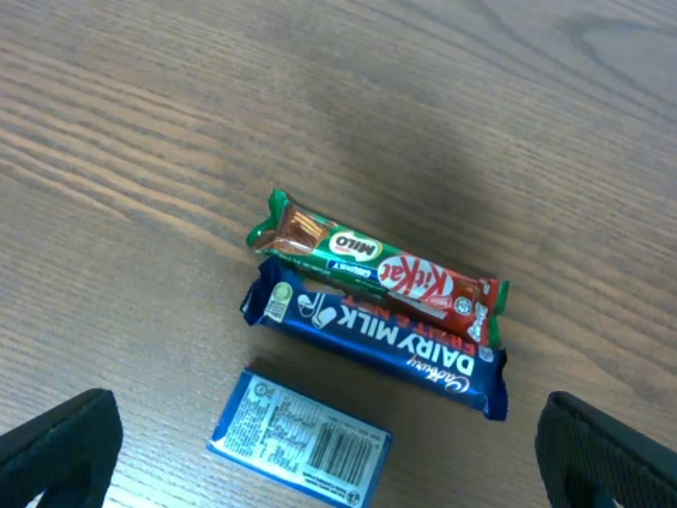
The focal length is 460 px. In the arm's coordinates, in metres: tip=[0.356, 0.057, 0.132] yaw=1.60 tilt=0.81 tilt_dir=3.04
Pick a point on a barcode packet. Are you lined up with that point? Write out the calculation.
Barcode packet: pixel (291, 438)
Spot straight below the gripper: (284, 416)
Error right in the image ≈ 0.003 m
Error up in the image ≈ -0.009 m
Image right, in the arm's axes = (cos(yaw), sin(yaw)) = (cos(1.60), sin(1.60)) = (-0.029, 1.000)
Image up, in the arm's axes = (-sin(yaw), cos(yaw)) = (-1.000, -0.029)
Move = error right × image right + error up × image up = 0.003 × (-0.029, 1.000) + (-0.009) × (-1.000, -0.029) = (0.009, 0.003) m
New position = tip + move = (0.356, 0.057) + (0.009, 0.003) = (0.365, 0.060) m
Distance to move = √(0.009² + 0.003²) = 0.009 m
Lined up (within 0.02 m)? 0.009 < 0.02, so yes
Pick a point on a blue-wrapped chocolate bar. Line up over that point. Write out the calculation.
Blue-wrapped chocolate bar: pixel (347, 325)
Spot straight below the gripper: (284, 416)
Error right in the image ≈ 0.029 m
Error up in the image ≈ 0.043 m
Image right, in the arm's axes = (cos(yaw), sin(yaw)) = (cos(1.60), sin(1.60)) = (-0.029, 1.000)
Image up, in the arm's axes = (-sin(yaw), cos(yaw)) = (-1.000, -0.029)
Move = error right × image right + error up × image up = 0.029 × (-0.029, 1.000) + 0.043 × (-1.000, -0.029) = (-0.044, 0.028) m
New position = tip + move = (0.356, 0.057) + (-0.044, 0.028) = (0.312, 0.085) m
Distance to move = √((-0.044)² + 0.028²) = 0.052 m
Lined up before the move (within 0.02 m)? 0.052 ≥ 0.02, so no
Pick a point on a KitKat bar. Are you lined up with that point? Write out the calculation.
KitKat bar: pixel (454, 301)
Spot straight below the gripper: (284, 416)
Error right in the image ≈ 0.085 m
Error up in the image ≈ 0.058 m
Image right, in the arm's axes = (cos(yaw), sin(yaw)) = (cos(1.60), sin(1.60)) = (-0.029, 1.000)
Image up, in the arm's axes = (-sin(yaw), cos(yaw)) = (-1.000, -0.029)
Move = error right × image right + error up × image up = 0.085 × (-0.029, 1.000) + 0.058 × (-1.000, -0.029) = (-0.060, 0.083) m
New position = tip + move = (0.356, 0.057) + (-0.060, 0.083) = (0.296, 0.140) m
Distance to move = √((-0.060)² + 0.083²) = 0.102 m
Lined up (within 0.02 m)? 0.102 ≥ 0.02, so no
